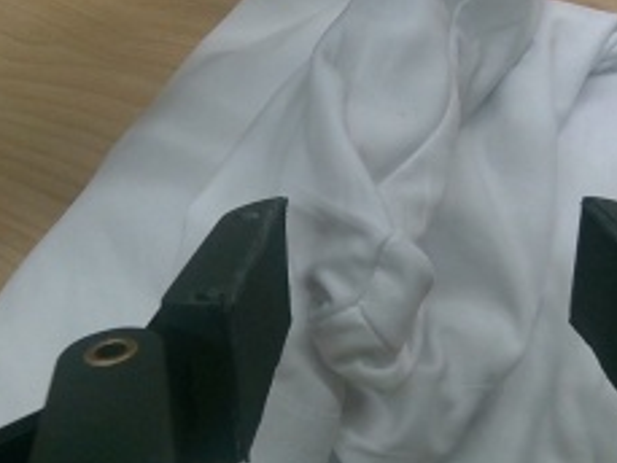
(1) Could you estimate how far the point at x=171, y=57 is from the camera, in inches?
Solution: 8.9 in
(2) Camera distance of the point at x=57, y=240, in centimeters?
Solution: 19.1 cm
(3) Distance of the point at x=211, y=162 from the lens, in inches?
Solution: 7.7 in
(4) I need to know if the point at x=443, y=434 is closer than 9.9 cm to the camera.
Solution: no
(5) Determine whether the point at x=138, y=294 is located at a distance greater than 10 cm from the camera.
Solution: yes
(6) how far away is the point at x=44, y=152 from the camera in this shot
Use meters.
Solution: 0.215 m
